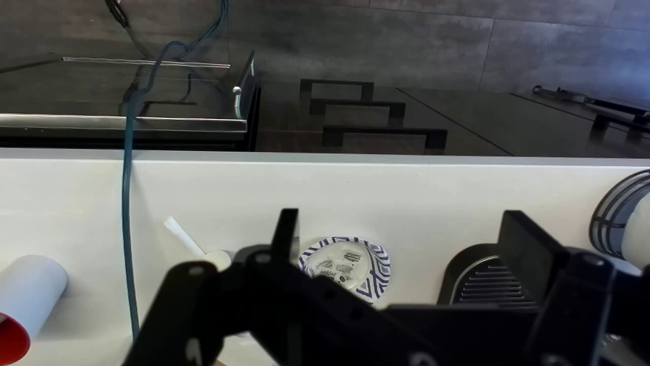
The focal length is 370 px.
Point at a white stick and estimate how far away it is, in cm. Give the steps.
Position in the image: (172, 225)
Endpoints: (167, 220), (202, 256)
Size in the image = √((202 - 167)² + (256 - 220)²) = 50 px
Physical size ≈ 7.3 cm
Depth = focal length × physical size / size in the image = 370 × 7.3 / 50 = 54.0 cm
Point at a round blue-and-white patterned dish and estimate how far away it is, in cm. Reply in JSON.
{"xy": [368, 290], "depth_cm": 58.4}
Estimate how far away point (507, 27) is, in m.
1.34
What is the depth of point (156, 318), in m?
0.09
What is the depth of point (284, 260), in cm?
11.8
